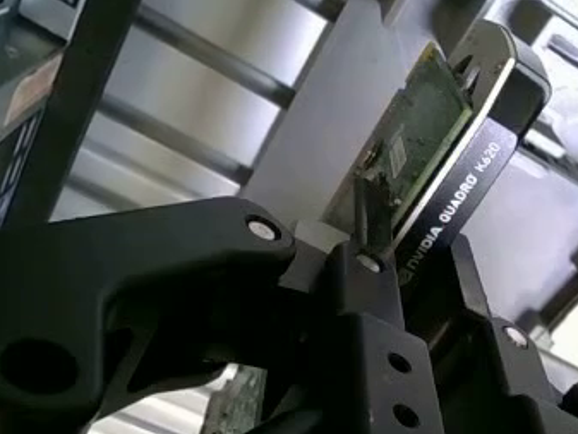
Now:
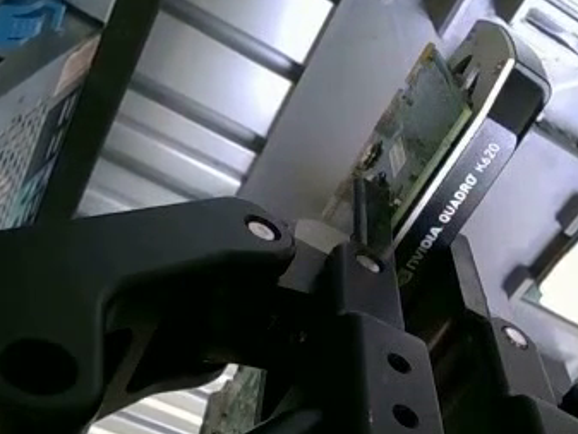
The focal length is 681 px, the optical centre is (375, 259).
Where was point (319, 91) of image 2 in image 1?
[312, 115]
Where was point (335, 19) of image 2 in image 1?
[331, 38]
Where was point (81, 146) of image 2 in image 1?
[42, 177]
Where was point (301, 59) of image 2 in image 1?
[291, 81]
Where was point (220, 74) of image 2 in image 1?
[201, 97]
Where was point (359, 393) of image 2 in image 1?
on the gripper
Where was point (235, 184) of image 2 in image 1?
hidden
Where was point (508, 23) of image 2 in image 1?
[527, 49]
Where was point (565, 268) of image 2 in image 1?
out of view
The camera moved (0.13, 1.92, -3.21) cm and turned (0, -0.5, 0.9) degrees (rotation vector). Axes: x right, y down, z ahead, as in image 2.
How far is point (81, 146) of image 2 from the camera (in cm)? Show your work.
Match in image 1: (42, 177)
Lens distortion: small
With the camera's turn undone = (42, 177) rotated by (0, 0.5, -0.9) degrees = (48, 183)
Disparity in y = 183 − 146 = 37 px
Pixels from centre = 183 − 259 = -76 px
Depth = (focal length × move down − pixels from centre × move ahead) / disparity = (681 × 1.92 − (-76) × (-3.21)) / 37 = (1307.52 − 243.96) / 37 = 1063.56 / 37 = 28.7 cm
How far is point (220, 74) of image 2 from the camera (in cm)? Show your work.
Match in image 1: (201, 97)
Lens distortion: small
With the camera's turn undone = (201, 97) rotated by (0, 0.5, -0.9) degrees = (205, 100)
Disparity in y = 100 − 74 = 26 px
Pixels from centre = 100 − 259 = -159 px
Depth = (focal length × move down − pixels from centre × move ahead) / disparity = (681 × 1.92 − (-159) × (-3.21)) / 26 = (1307.52 − 510.39) / 26 = 797.13 / 26 = 30.7 cm
